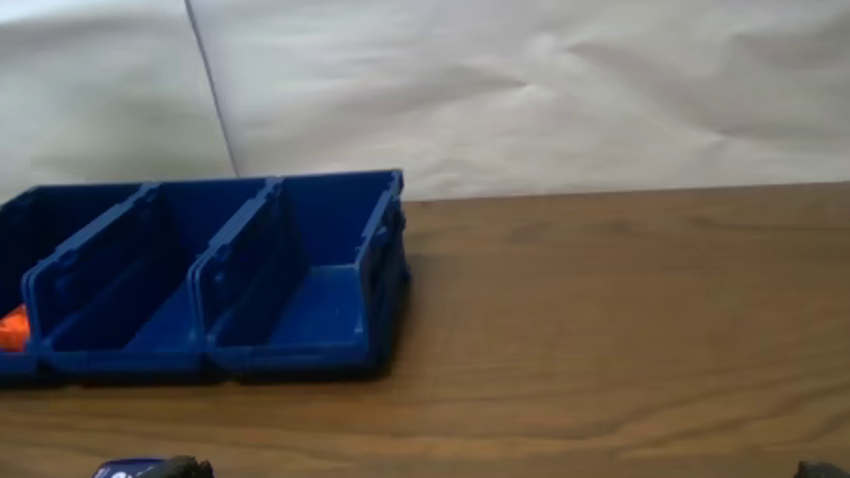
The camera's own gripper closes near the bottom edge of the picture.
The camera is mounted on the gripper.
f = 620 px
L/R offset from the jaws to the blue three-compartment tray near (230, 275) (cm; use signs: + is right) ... -17.3
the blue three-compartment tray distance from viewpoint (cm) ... 37.1
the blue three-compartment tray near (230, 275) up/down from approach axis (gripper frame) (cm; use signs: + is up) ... -10.2
